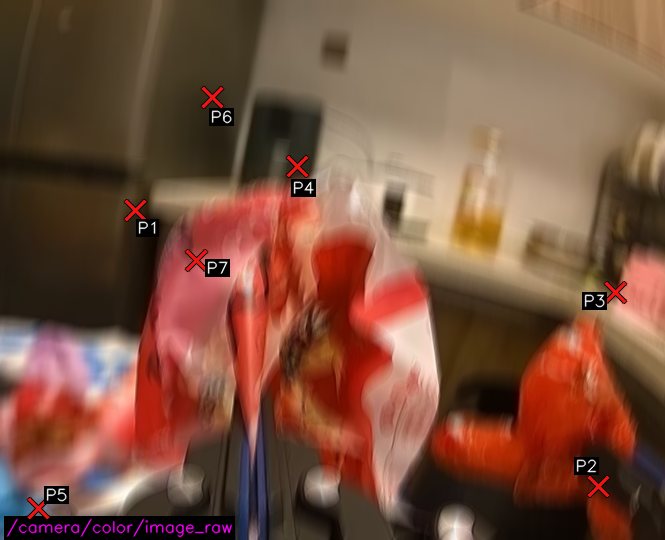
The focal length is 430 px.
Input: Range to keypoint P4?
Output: Approx. 120.9 cm
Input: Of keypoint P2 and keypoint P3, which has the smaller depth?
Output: Keypoint P2
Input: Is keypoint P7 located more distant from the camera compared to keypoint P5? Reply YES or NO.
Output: NO
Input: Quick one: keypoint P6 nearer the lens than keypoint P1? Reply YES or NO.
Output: NO
